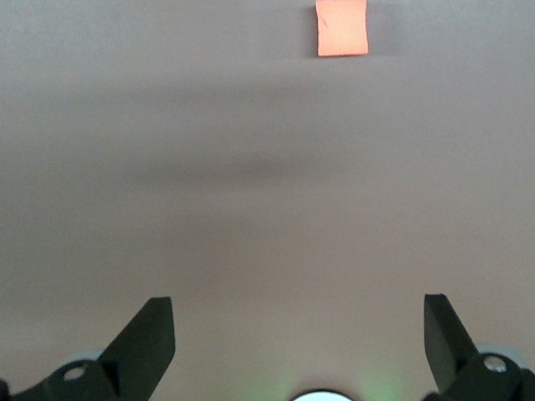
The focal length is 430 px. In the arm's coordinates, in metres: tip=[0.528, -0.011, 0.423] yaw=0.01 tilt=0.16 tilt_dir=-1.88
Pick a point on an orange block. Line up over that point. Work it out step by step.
Orange block: at (340, 17)
Going straight down, the gripper lands at: (331, 106)
Gap right in the picture ~ 0.014 m
Gap up in the picture ~ 0.116 m
Picture right, in the arm's axes = (cos(yaw), sin(yaw)) = (cos(0.01), sin(0.01)) = (1.000, 0.010)
Picture up, in the arm's axes = (-sin(yaw), cos(yaw)) = (-0.010, 1.000)
Move = gap right * picture right + gap up * picture up = 0.014 * (1.000, 0.010) + 0.116 * (-0.010, 1.000) = (0.013, 0.116) m
New position = tip + move = (0.528, -0.011) + (0.013, 0.116) = (0.541, 0.105) m
Length of the move = sqrt(0.013**2 + 0.116**2) = 0.117 m
Lined up to begin with (within 0.02 m)? 0.117 >= 0.02, so no
